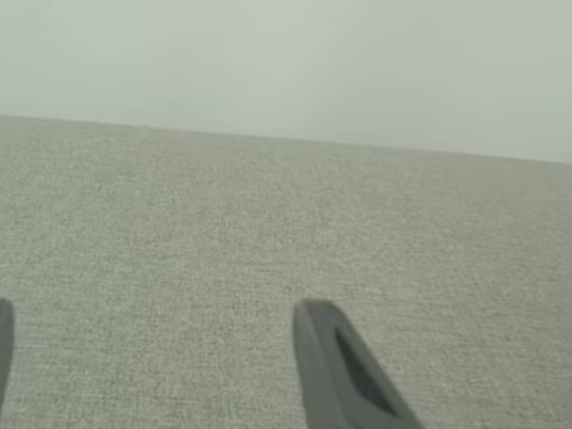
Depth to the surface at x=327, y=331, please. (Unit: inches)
Depth: 3.9 inches.

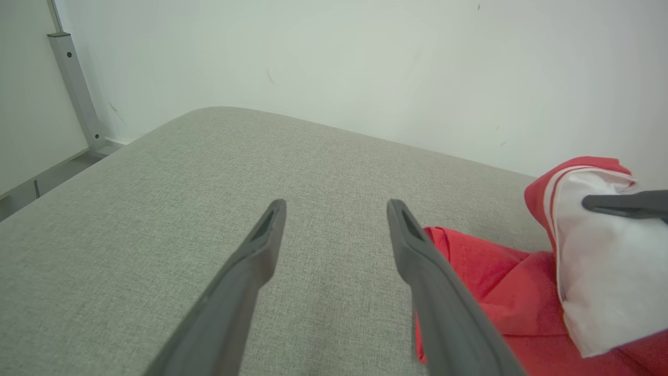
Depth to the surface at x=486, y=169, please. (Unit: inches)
Depth: 16.1 inches.

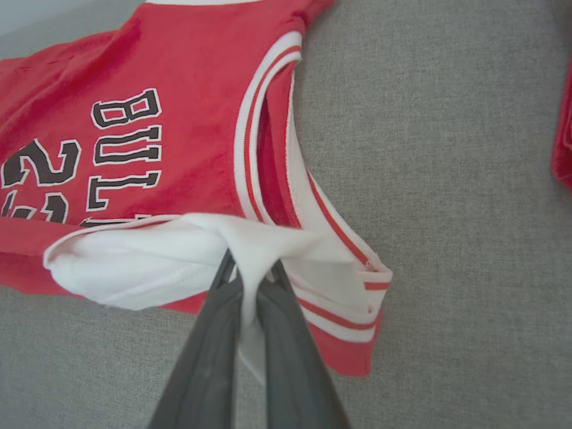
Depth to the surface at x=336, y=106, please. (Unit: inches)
Depth: 6.6 inches.

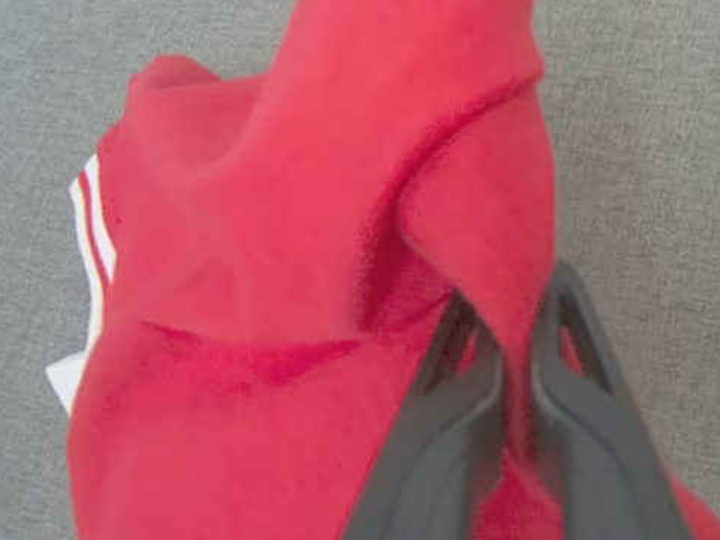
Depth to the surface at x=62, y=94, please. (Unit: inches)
Depth: 11.8 inches.

